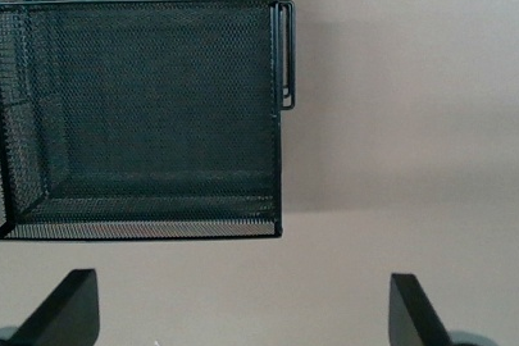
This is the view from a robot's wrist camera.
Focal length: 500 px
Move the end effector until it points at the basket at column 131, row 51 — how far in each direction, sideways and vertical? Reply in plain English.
14.7 centimeters left and 7.3 centimeters up, roughly.
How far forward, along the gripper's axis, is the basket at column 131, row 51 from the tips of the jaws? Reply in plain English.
Around 38.3 centimeters forward.
